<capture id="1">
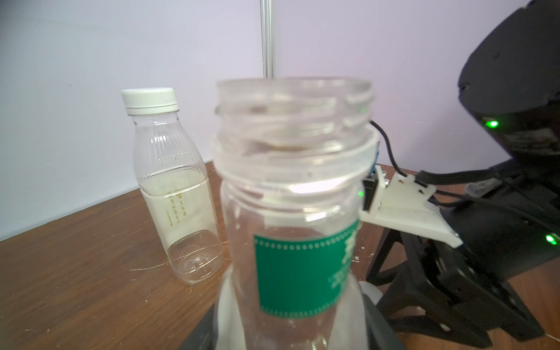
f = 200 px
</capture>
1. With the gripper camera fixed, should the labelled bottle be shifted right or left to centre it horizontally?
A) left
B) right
B
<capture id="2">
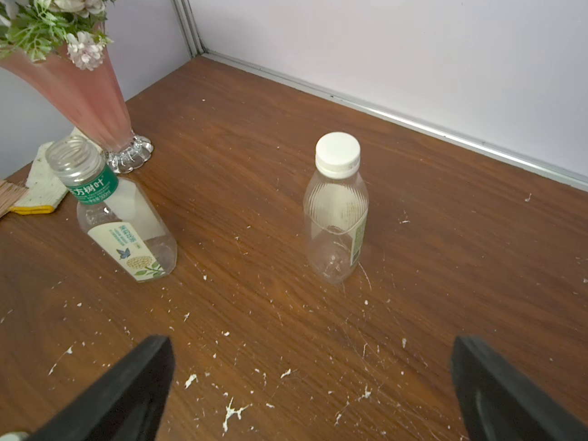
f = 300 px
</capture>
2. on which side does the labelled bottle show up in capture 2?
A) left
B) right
A
